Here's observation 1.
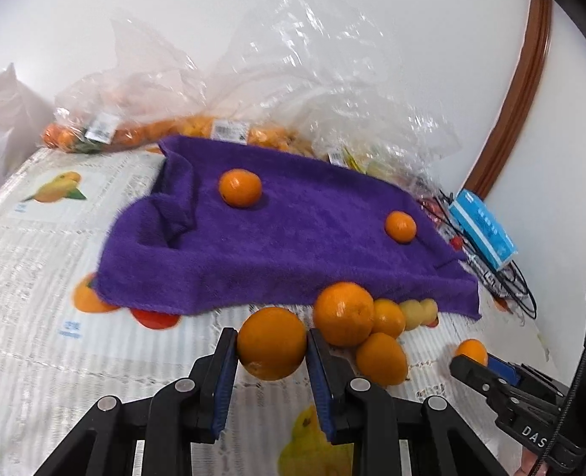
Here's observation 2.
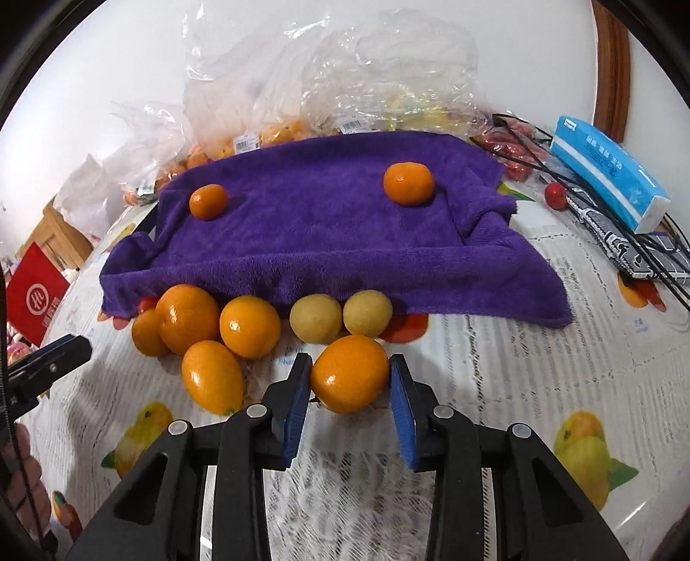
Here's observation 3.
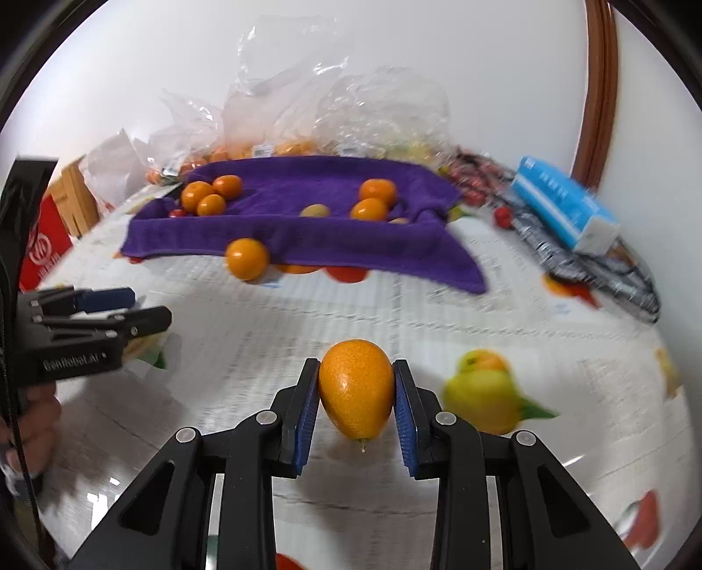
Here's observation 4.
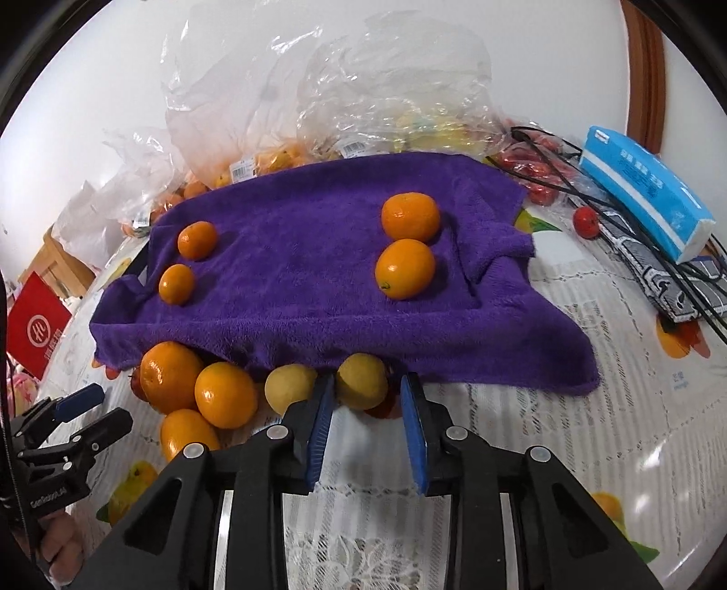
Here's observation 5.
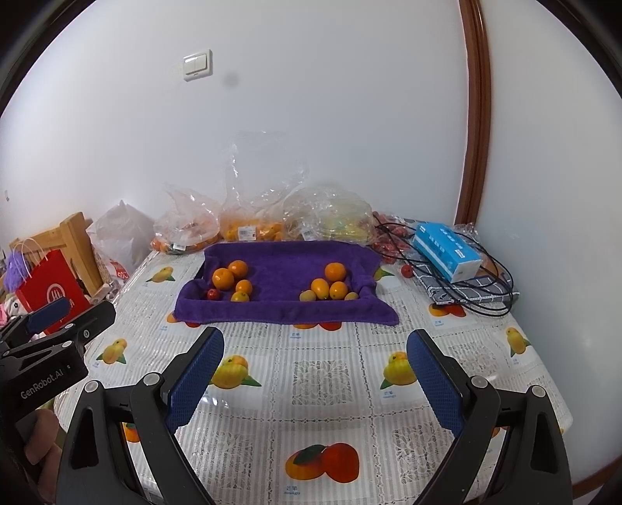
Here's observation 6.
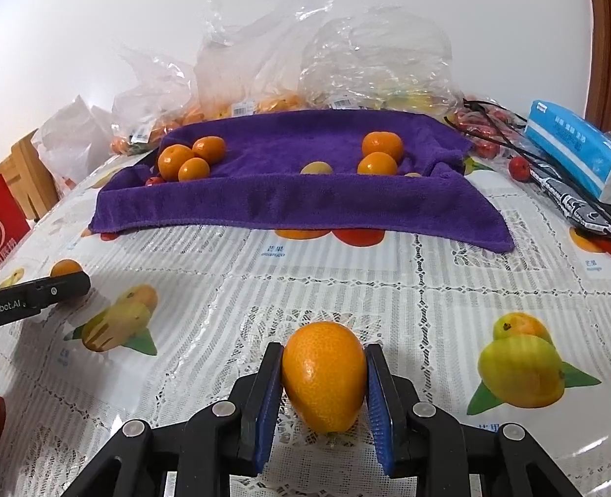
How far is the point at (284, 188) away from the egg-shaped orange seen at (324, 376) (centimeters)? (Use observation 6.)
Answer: 15
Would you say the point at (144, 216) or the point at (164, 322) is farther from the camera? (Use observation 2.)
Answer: point at (144, 216)
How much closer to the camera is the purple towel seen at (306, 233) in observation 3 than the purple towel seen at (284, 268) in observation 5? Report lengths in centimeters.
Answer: 31
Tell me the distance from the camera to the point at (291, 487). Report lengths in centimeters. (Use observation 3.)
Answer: 10
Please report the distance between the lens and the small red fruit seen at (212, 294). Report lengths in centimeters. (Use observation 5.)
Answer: 42
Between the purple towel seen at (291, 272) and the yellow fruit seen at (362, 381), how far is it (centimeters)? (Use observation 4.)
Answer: 11
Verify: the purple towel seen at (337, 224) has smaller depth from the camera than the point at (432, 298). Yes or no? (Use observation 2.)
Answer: No.
